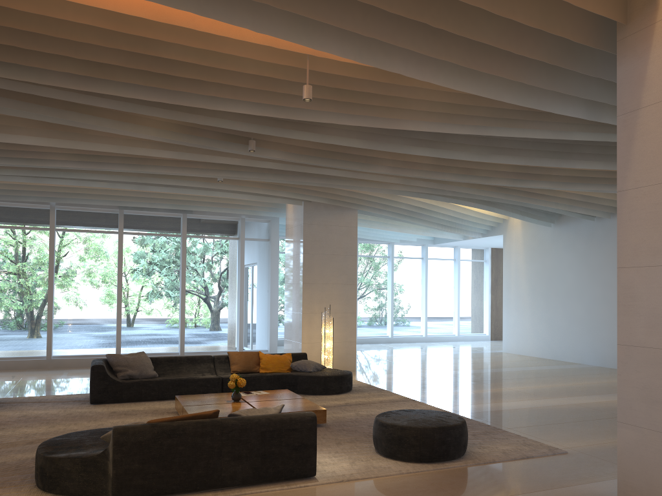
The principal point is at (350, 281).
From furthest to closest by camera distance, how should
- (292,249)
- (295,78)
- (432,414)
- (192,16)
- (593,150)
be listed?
(292,249) > (593,150) > (432,414) > (295,78) > (192,16)

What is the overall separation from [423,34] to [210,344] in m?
10.6

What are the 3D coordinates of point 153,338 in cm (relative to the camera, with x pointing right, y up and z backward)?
(-458, -132, -1330)

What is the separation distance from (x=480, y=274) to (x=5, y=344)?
1558 centimetres

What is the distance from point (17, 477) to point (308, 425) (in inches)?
101

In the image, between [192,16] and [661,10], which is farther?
[192,16]

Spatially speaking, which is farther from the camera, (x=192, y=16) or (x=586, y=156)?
(x=586, y=156)

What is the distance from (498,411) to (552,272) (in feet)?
26.2

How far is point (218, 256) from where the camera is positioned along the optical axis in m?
13.9

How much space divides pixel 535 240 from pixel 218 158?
10365 mm

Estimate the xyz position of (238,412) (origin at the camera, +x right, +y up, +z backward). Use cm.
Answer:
(-99, -115, -502)

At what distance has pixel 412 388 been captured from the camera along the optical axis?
1013 centimetres

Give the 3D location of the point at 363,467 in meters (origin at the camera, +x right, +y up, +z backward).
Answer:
(0.12, -1.75, -5.36)

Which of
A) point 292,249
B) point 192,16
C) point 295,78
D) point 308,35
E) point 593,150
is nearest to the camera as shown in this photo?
point 308,35

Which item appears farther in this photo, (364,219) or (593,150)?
(364,219)

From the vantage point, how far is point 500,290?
858 inches

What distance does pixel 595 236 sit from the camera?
13903 mm

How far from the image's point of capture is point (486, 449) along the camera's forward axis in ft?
19.8

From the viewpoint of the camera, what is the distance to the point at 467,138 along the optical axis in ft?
25.1

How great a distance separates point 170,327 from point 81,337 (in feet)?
6.24

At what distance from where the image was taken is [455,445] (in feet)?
18.3

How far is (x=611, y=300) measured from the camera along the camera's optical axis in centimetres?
1342

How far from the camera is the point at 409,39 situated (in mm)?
4544
